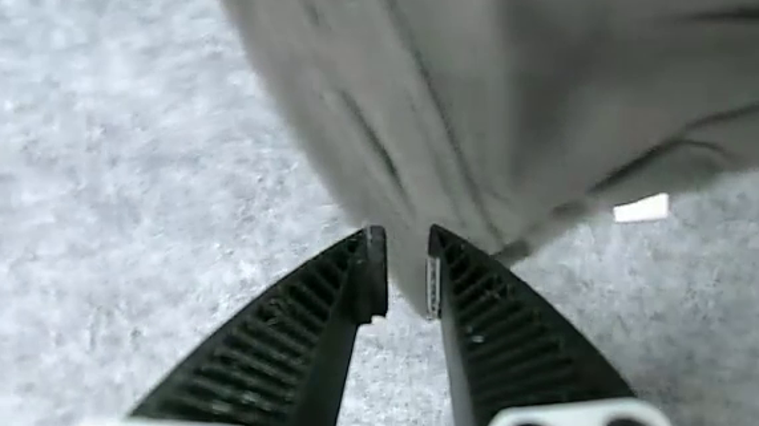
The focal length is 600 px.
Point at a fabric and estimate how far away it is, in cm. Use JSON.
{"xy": [512, 35], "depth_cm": 15.2}
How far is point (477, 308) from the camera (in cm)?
10.2
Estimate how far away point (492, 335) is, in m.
0.10
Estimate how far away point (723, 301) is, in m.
0.17
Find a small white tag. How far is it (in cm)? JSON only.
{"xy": [654, 207], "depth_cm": 16.1}
